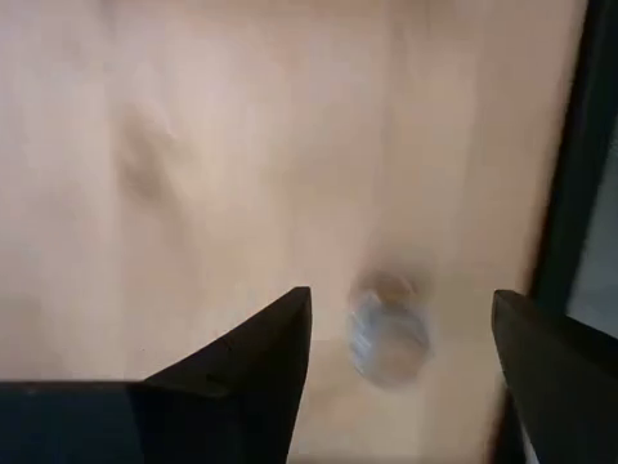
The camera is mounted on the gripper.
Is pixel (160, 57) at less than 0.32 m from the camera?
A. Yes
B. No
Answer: A. Yes
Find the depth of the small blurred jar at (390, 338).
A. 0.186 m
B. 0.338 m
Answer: A. 0.186 m
